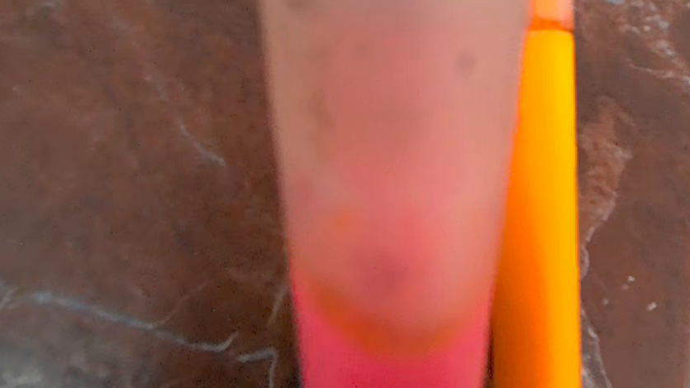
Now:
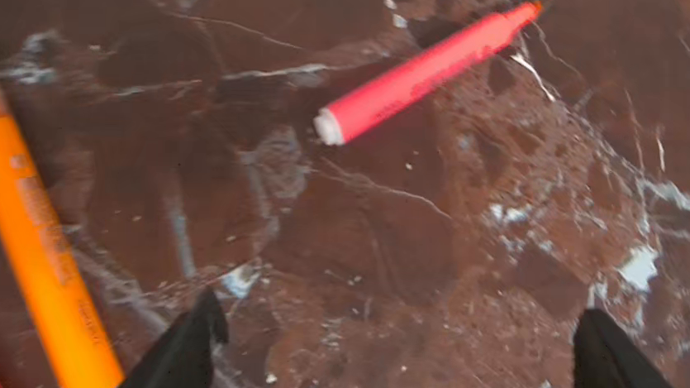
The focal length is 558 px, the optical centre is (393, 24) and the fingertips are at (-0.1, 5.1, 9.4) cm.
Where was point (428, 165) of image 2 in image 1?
out of view
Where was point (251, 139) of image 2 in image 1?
out of view
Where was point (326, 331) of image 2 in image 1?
out of view
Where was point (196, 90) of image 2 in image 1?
out of view
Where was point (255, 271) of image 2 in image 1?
out of view
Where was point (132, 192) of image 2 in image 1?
[658, 258]
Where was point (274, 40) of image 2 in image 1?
out of view
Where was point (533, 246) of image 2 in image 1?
out of view
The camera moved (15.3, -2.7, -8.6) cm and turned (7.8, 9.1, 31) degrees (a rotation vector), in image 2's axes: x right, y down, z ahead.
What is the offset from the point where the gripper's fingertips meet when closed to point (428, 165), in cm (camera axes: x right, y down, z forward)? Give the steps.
In image 1: out of view, so can't triangulate
Depth by eye ≈ 23.8 cm
Right of the camera ≈ 1.5 cm
Down from the camera ≈ 5.6 cm
From the fingertips = (right, down, depth) − fingertips = (1.5, 5.6, 23.8) − (-0.1, 5.1, 9.4) = (1.6, 0.5, 14.4) cm
Would the fingertips close on that exact spot? no
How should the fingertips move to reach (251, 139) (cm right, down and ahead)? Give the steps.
In image 1: out of view, so can't triangulate
Depth by eye ≈ 22.3 cm
Right of the camera ≈ -5.7 cm
Down from the camera ≈ 4.3 cm
From the fingertips = (right, down, depth) − fingertips = (-5.7, 4.3, 22.3) − (-0.1, 5.1, 9.4) = (-5.6, -0.8, 12.9) cm
Would the fingertips close on that exact spot? no
